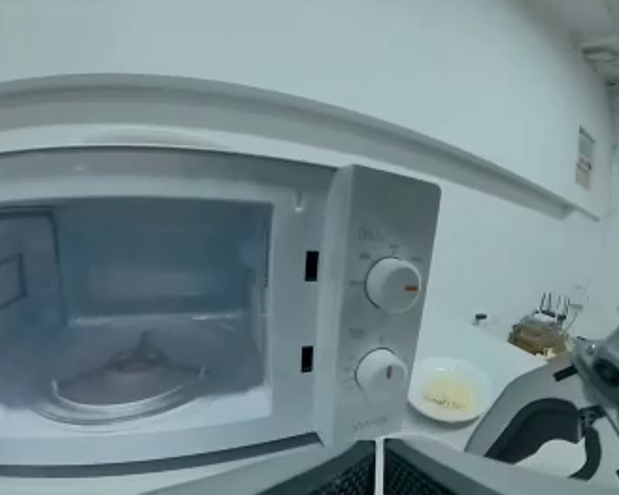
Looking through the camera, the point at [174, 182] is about 186 mm away.
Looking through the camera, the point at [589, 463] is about 73 mm away.
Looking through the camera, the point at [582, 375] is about 105 mm away.
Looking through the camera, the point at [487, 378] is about 327 mm away.
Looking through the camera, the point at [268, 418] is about 224 mm away.
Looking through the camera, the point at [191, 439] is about 206 mm away.
